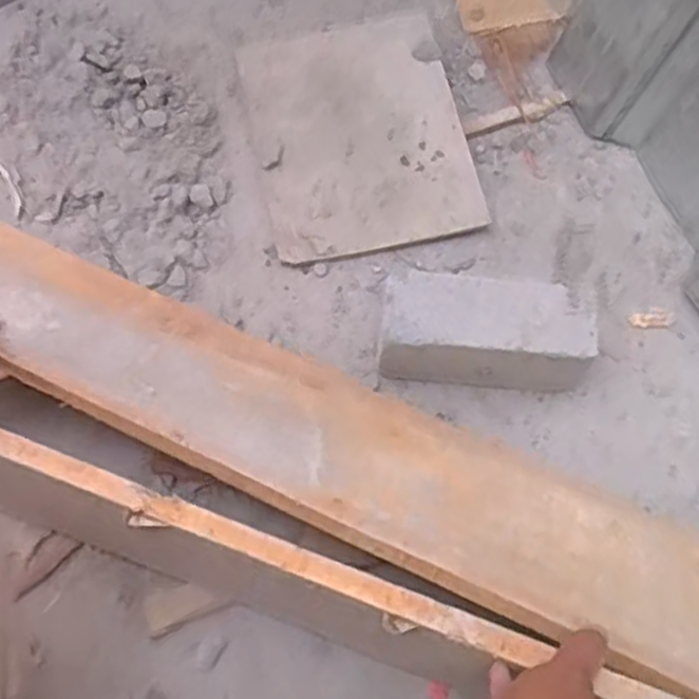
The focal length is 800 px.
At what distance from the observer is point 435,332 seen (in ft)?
2.358

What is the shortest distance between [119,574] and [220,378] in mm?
196

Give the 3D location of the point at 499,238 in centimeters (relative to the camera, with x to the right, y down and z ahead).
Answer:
(16.3, -12.0, 85.9)

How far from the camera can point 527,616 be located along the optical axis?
59.6 centimetres

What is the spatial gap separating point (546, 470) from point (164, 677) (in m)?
0.378

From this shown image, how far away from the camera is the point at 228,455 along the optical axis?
2.132ft

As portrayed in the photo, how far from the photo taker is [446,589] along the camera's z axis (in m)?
0.612

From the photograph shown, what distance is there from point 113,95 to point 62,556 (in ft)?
1.642

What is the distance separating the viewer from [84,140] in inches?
34.43

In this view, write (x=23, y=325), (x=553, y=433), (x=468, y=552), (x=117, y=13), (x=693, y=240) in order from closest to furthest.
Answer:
(x=468, y=552) → (x=23, y=325) → (x=553, y=433) → (x=693, y=240) → (x=117, y=13)

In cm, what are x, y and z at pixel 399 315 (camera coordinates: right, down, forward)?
(4.6, -3.1, 72.7)

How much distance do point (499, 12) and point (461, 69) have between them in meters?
0.104

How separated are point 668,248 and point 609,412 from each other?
0.204m

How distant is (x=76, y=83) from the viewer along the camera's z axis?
901 mm

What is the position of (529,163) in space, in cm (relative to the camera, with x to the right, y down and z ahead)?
(20.5, -21.2, 90.0)

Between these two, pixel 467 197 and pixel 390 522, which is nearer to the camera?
pixel 390 522

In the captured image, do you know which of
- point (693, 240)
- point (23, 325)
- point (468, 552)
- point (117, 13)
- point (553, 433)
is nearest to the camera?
point (468, 552)

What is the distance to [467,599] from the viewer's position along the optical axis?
0.611 m

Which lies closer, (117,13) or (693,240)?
(693,240)

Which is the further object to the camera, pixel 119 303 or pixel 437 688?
pixel 119 303

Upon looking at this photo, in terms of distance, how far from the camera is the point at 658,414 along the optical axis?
2.616 feet

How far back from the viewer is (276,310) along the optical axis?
2.719 feet

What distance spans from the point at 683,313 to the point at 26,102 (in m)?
0.746
